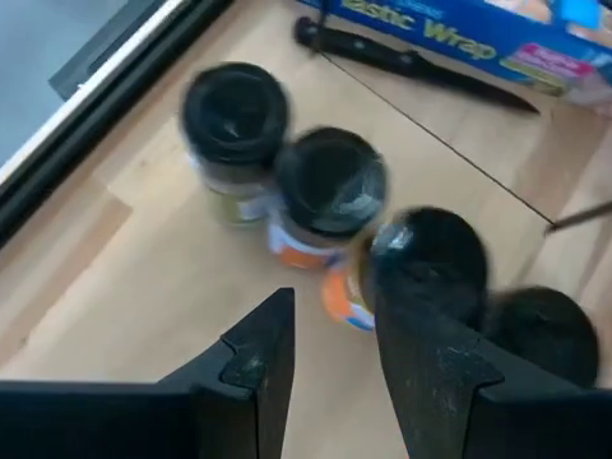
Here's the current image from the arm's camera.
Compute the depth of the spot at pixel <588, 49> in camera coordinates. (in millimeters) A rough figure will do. 304 mm
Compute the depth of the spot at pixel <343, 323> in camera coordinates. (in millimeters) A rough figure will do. 248 mm
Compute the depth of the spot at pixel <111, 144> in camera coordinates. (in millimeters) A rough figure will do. 304 mm
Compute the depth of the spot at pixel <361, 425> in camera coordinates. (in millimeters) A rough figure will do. 237 mm
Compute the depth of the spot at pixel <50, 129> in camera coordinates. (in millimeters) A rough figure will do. 287 mm
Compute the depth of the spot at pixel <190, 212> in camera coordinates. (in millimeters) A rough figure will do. 253 mm
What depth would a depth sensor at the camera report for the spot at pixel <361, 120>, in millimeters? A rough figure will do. 281 mm
